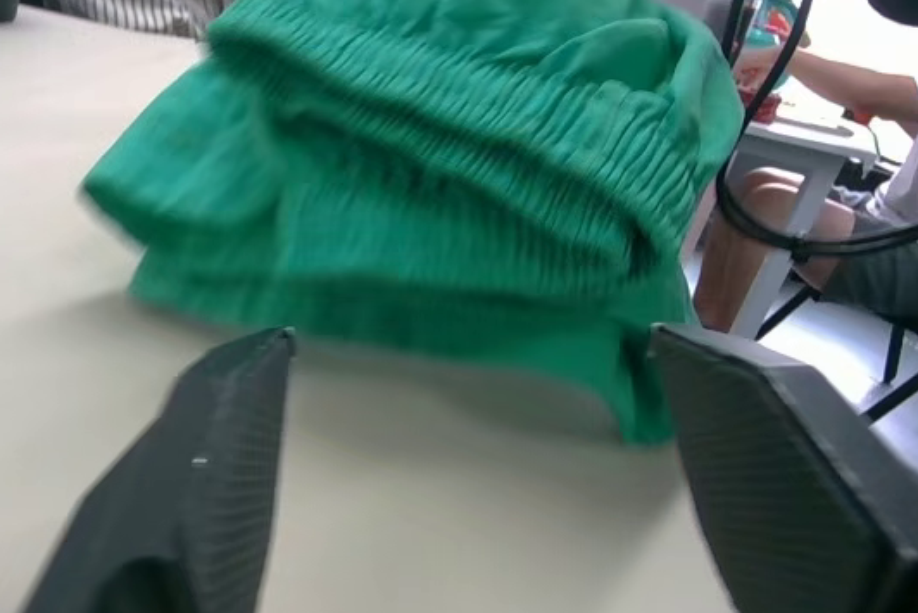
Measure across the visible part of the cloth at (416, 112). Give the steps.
True size ≈ 15.2 cm
Edge pixels: (212, 53), (699, 194)
Size in pixels = sqrt((699 - 212)^2 + (194 - 53)^2) = 507 px
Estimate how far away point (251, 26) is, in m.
0.202
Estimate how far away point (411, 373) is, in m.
0.224
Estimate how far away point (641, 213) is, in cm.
16.9
